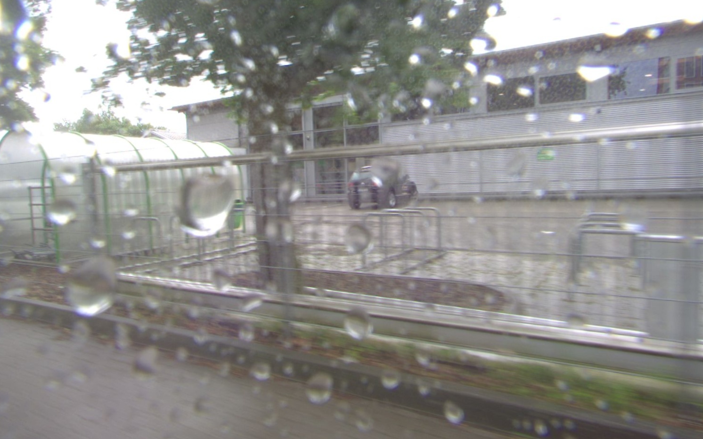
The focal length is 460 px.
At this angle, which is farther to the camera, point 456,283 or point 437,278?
point 437,278

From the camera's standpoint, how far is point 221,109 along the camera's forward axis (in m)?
30.9

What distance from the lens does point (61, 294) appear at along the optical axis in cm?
524

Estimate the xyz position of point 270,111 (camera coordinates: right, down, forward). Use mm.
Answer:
(-754, -964, 4232)

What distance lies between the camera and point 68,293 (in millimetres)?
5253

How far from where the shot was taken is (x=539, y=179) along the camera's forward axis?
286 cm

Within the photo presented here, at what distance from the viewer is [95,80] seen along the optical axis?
4.02 metres

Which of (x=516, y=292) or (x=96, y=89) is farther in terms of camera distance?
(x=516, y=292)

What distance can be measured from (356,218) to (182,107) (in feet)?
106

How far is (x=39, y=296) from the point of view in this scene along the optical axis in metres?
5.27

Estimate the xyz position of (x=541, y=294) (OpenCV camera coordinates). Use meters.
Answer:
(2.27, 0.87, 5.77)

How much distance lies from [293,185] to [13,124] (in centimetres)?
831

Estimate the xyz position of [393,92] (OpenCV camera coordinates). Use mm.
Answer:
(443, -1313, 4997)

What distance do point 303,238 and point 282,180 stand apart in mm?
463

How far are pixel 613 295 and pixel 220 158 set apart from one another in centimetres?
488

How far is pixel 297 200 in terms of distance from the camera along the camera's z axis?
11.7ft

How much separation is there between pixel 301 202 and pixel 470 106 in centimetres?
280

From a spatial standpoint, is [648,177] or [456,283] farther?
[456,283]

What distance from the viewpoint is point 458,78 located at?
9.89 feet

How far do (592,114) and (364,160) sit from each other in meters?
20.7

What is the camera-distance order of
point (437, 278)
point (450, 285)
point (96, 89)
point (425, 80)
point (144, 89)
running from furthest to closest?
point (437, 278)
point (450, 285)
point (144, 89)
point (96, 89)
point (425, 80)

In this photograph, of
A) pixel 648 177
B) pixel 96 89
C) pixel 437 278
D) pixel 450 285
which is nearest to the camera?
pixel 648 177

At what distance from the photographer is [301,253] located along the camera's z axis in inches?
146
